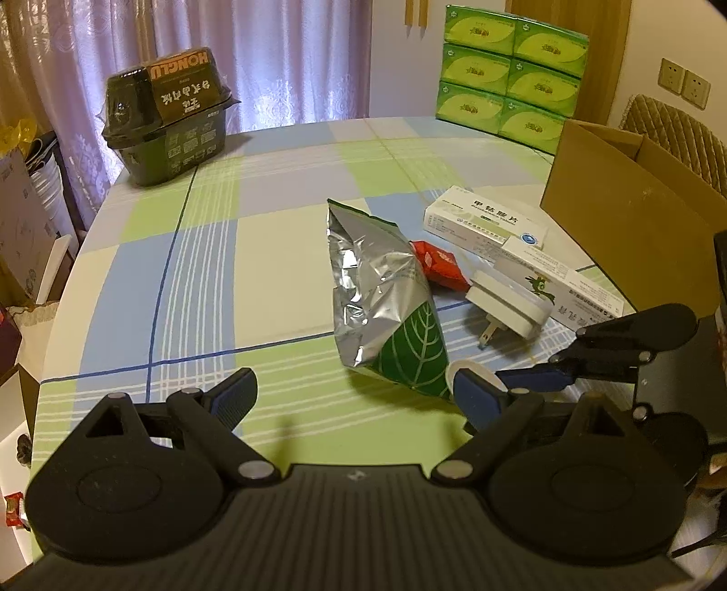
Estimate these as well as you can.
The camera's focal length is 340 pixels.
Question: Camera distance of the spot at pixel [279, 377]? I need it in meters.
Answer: About 0.22 m.

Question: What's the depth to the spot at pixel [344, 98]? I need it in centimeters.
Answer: About 129 cm.

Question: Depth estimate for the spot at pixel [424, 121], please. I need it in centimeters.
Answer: About 59 cm.

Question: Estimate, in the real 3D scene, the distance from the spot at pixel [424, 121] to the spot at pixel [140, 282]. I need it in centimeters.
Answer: About 56 cm.

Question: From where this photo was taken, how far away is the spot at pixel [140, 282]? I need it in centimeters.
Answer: About 28 cm.

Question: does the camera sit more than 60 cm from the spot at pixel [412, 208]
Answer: No.

